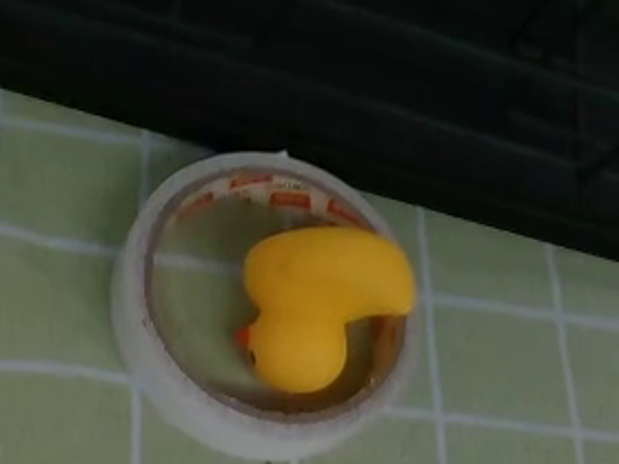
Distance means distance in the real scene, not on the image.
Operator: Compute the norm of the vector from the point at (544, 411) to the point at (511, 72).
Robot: 5.1 in.
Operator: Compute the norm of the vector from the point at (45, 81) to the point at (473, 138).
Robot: 5.7 in.
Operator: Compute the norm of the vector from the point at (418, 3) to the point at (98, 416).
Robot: 8.1 in.
